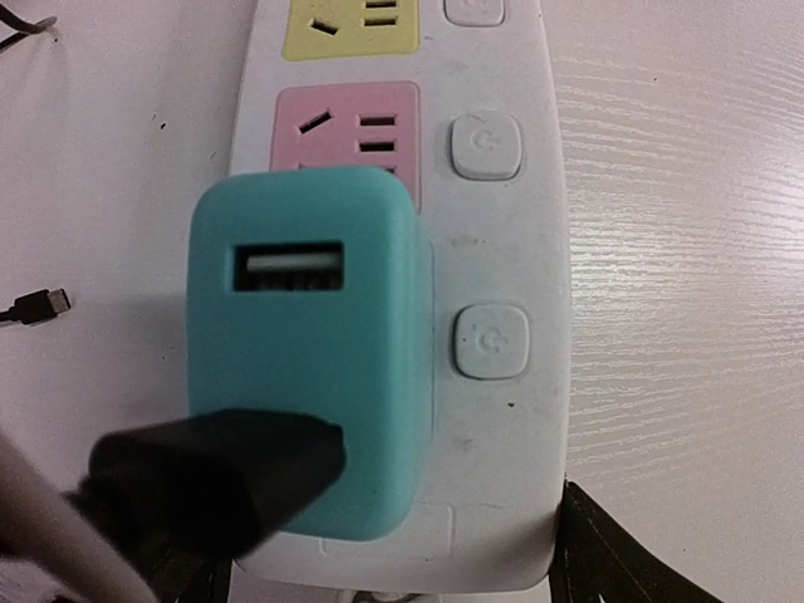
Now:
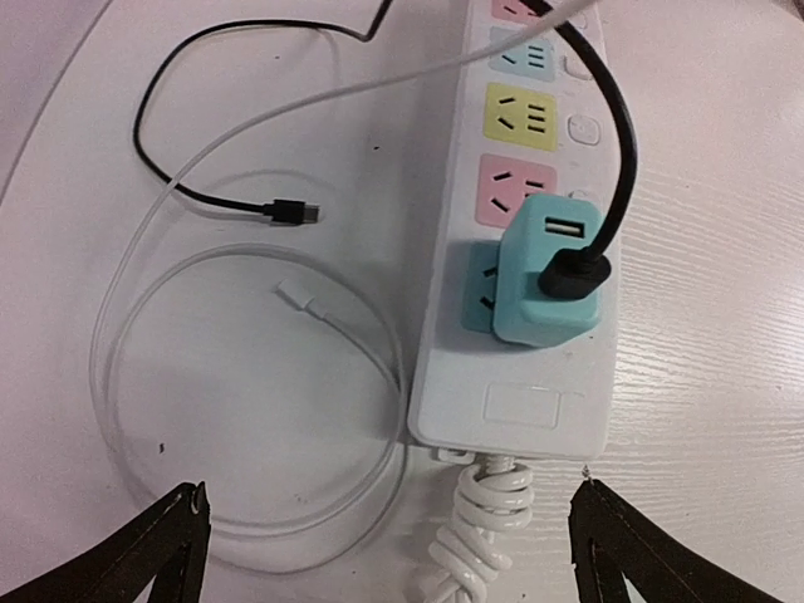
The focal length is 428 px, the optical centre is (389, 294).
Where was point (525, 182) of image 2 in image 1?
[359, 122]
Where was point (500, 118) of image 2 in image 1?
[315, 22]
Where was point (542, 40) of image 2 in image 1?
out of view
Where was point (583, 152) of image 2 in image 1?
[474, 42]
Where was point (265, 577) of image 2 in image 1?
out of view
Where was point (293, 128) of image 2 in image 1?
[78, 121]
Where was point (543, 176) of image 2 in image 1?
[394, 103]
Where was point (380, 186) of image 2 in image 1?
[175, 174]
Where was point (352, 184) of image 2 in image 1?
[141, 180]
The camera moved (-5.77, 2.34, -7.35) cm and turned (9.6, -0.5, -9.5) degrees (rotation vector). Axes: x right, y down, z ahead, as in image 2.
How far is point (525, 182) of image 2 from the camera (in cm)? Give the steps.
Match in image 1: (359, 122)
Lens distortion: too large to triangulate
Depth by eye ~ 17.1 cm
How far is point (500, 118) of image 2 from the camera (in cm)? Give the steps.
Match in image 1: (315, 22)
Lens distortion: too large to triangulate
Depth by eye ~ 17.7 cm
